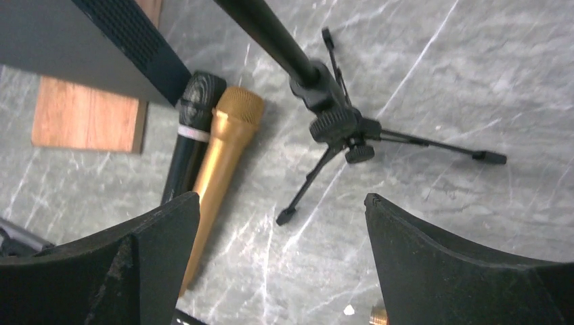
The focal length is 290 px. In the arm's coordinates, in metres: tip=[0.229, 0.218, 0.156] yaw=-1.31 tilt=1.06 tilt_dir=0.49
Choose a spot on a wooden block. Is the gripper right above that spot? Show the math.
Wooden block: at (88, 115)
Where the gripper would land: (344, 201)
Error right in the image ≈ -0.350 m
Error up in the image ≈ 0.120 m
Image right, in the arm's axes = (cos(yaw), sin(yaw)) = (cos(-1.31), sin(-1.31)) = (0.258, -0.966)
Image up, in the arm's axes = (-sin(yaw), cos(yaw)) = (0.966, 0.258)
Move = error right × image right + error up × image up = -0.350 × (0.258, -0.966) + 0.120 × (0.966, 0.258) = (0.026, 0.369) m
New position = tip + move = (0.229, 0.218) + (0.026, 0.369) = (0.255, 0.587) m
Length of the move = √(0.026² + 0.369²) = 0.370 m
Lined up (within 0.02 m)? 0.370 ≥ 0.02, so no
